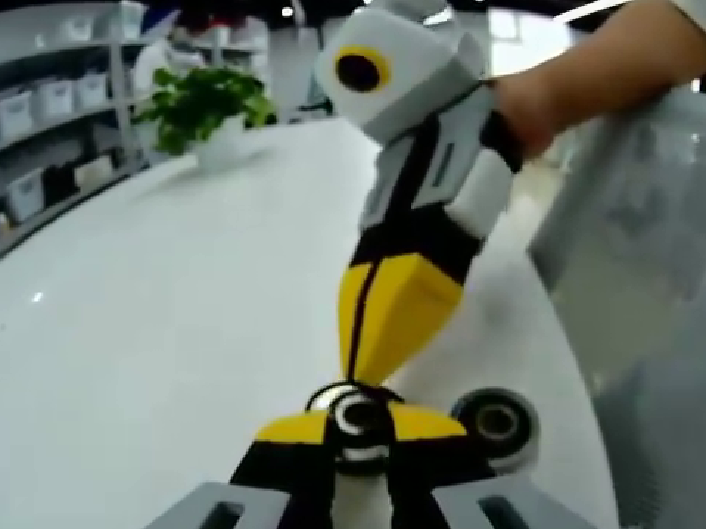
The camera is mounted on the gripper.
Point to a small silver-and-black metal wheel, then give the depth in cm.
358,414, 12.0 centimetres
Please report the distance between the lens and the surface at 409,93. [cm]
Around 12.8 centimetres
